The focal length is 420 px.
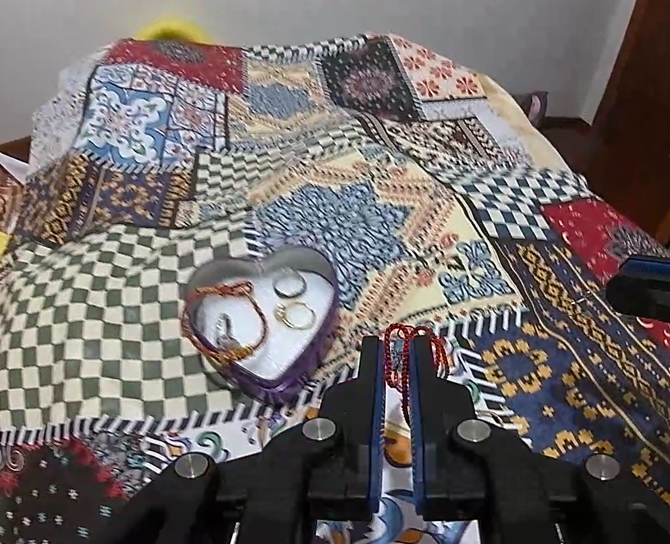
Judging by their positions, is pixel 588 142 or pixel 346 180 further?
pixel 588 142

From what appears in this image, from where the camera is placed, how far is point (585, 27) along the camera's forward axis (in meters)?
1.479

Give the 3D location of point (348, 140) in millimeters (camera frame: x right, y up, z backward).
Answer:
(12, 140, -429)

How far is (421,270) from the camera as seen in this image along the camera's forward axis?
11.08 inches

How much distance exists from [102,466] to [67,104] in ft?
1.573

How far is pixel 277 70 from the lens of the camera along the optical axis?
2.274 ft

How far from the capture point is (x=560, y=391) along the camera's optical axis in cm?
20.4

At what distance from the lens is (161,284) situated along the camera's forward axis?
0.292 meters

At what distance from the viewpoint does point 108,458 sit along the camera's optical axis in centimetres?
20.2

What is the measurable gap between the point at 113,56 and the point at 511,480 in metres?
0.700

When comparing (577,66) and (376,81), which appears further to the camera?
(577,66)

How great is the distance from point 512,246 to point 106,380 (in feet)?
1.031

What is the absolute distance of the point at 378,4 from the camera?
1.249 meters

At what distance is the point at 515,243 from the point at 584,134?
210.3cm

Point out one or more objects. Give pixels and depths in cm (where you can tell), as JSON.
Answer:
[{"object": "heart-shaped tin", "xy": [264, 322], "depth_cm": 25.4}, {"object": "red beaded bracelet", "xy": [401, 360]}, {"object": "braided red-and-gold cord bracelet", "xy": [222, 313]}, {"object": "patchwork bedspread", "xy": [371, 227], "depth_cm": 32.7}]

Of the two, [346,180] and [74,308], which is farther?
[346,180]

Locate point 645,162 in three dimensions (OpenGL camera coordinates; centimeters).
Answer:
(144.8, 50.9, -150.3)

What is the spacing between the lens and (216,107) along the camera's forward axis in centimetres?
55.3
